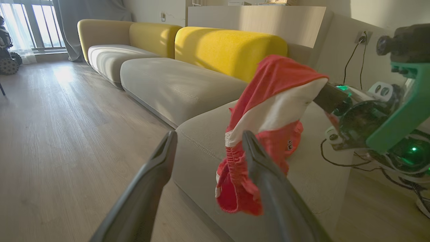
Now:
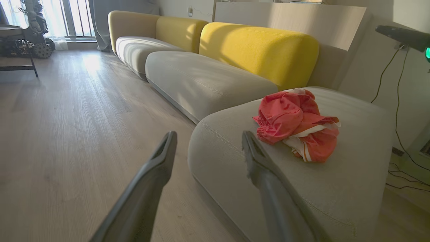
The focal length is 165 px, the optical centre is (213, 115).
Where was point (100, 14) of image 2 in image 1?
[69, 23]
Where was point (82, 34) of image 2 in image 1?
[50, 45]
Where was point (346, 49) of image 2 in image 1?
[312, 46]
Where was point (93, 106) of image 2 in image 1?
[67, 121]
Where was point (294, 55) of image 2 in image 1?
[264, 56]
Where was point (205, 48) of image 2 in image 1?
[180, 52]
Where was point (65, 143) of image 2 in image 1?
[40, 163]
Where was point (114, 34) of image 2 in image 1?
[85, 44]
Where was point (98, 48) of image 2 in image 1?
[69, 59]
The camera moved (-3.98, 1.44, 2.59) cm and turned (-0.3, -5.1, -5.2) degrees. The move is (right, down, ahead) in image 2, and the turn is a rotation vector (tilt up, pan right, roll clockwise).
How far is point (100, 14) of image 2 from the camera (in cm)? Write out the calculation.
In image 1: (69, 23)
Lens distortion: too large to triangulate
Estimated depth: about 261.3 cm
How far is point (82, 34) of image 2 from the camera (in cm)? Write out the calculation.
In image 1: (50, 45)
Lens distortion: too large to triangulate
Estimated depth: about 281.8 cm
